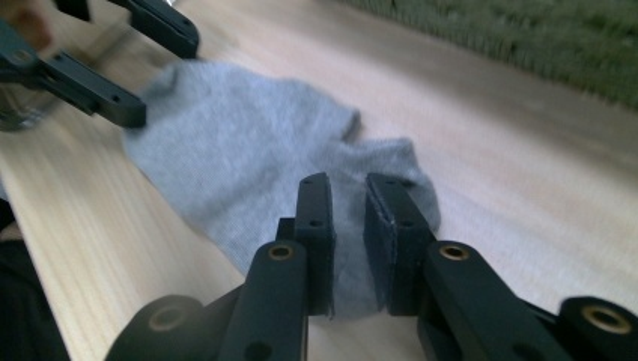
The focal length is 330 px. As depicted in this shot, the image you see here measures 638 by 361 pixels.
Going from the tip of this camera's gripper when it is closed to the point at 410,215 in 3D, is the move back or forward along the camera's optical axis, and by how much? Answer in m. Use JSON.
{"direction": "back", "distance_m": 0.037}

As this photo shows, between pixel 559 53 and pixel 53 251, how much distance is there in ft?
0.76

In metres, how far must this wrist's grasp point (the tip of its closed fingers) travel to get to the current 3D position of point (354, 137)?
0.03

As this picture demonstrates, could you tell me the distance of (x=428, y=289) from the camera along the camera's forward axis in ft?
0.23

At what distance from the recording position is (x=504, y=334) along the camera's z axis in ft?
0.15

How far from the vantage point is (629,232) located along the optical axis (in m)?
0.09

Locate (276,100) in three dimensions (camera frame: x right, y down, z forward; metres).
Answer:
(-0.018, -0.036, 0.146)

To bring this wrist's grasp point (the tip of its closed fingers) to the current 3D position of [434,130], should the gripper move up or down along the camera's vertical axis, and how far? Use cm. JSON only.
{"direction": "up", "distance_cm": 2.8}

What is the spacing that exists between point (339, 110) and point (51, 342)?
0.22 metres

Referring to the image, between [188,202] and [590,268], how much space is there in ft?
0.46

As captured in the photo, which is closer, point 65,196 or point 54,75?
point 54,75

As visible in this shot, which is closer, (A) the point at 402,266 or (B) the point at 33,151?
(A) the point at 402,266

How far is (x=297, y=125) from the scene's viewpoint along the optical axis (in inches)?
5.17

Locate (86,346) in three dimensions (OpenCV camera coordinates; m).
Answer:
(-0.094, 0.068, 0.132)

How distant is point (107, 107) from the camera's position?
0.15m

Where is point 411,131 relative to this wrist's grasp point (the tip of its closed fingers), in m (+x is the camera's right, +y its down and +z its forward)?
(0.028, -0.027, 0.016)

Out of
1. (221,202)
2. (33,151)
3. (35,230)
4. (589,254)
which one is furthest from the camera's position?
(33,151)

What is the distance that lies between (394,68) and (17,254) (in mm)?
313

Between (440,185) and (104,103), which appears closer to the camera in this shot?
(440,185)

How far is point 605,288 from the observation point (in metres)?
0.09

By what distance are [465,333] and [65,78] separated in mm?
173

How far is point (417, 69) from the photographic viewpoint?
14.0 cm

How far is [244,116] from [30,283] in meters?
0.21

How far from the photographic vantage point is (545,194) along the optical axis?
10.5 centimetres

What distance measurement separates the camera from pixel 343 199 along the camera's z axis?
0.10m

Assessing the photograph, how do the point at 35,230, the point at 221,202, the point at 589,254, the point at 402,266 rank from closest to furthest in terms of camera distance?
the point at 402,266
the point at 589,254
the point at 221,202
the point at 35,230

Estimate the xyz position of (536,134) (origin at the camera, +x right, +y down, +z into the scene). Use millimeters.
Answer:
(77, -16, 113)
